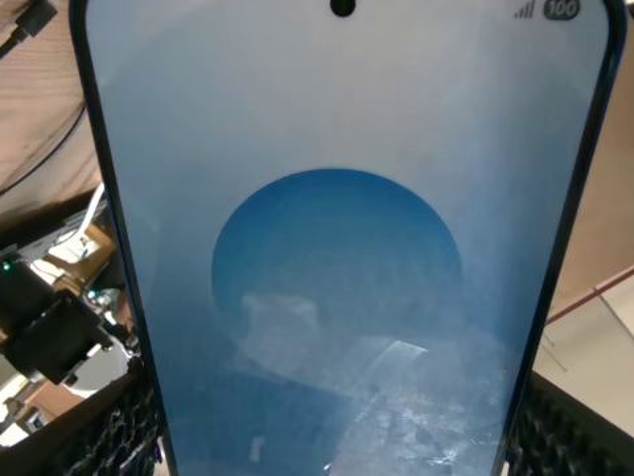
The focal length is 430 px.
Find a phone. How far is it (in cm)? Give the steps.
Position in the image: (346, 140)
Edges: (118, 238), (567, 238)
Size in the image = 567 - 118 = 449 px
Actual size ≈ 7.8 cm
Distance from the camera = focal length * actual size / size in the image = 430 * 7.8 / 449 = 7.5 cm
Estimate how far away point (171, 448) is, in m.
0.094
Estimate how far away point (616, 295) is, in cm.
289.1
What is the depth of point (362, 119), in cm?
6.7
